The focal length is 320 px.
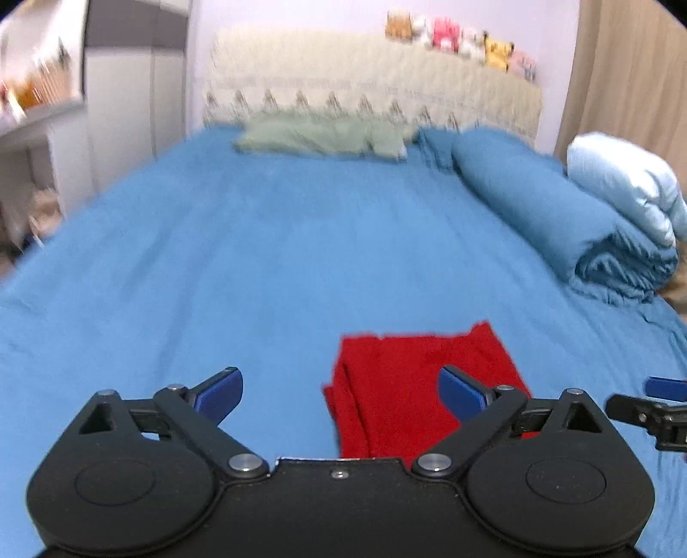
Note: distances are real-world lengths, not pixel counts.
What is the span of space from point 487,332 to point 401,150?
3.128 ft

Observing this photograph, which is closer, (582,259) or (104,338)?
(104,338)

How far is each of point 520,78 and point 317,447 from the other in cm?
186.0

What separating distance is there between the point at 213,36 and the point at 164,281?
161.6 centimetres

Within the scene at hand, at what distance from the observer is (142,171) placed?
2.653 feet

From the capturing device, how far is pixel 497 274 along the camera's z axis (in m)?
0.568

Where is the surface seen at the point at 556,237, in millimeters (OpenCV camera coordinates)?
(456, -128, 550)

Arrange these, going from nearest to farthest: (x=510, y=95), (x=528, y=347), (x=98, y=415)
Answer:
1. (x=98, y=415)
2. (x=528, y=347)
3. (x=510, y=95)

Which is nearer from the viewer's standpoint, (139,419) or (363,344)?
(139,419)

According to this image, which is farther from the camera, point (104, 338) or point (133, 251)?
point (133, 251)

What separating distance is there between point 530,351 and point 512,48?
171.8cm

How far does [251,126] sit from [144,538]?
135.3 cm

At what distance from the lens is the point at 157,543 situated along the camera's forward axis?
34 mm

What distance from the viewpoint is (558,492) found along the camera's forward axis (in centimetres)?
4.3

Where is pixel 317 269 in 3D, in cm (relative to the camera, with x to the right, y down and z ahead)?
(-3.5, -4.5, 50.6)

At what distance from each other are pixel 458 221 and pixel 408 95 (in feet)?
3.182

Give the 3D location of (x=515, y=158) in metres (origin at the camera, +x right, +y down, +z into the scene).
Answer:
(0.512, -0.407, 0.765)

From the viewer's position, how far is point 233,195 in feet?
2.372

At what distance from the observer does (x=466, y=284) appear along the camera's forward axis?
528mm

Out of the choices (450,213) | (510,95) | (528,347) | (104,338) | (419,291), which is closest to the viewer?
(104,338)

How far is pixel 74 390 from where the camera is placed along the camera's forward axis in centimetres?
25.7

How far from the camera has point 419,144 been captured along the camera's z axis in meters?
1.378

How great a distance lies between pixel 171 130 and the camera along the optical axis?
131.1 cm
